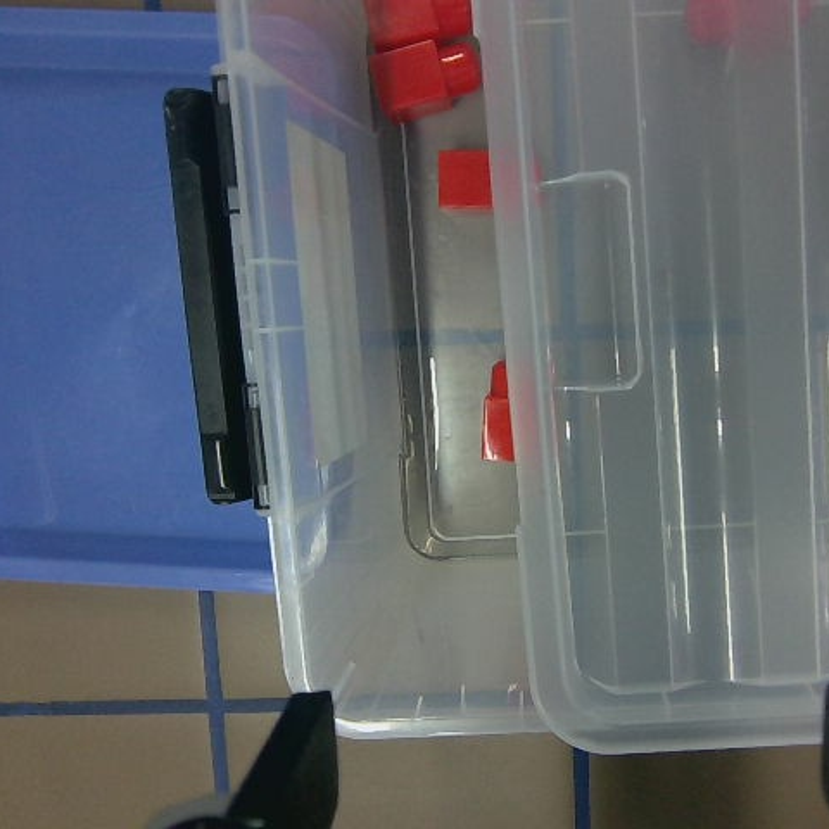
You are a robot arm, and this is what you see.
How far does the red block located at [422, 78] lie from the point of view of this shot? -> 43.1 cm.
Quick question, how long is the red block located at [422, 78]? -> 5.8 cm.
